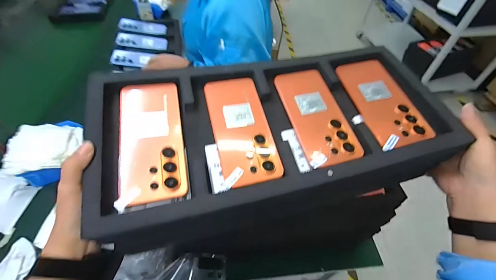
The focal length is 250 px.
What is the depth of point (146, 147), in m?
0.322
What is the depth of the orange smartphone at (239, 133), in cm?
34.9
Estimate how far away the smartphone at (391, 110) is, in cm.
37.5
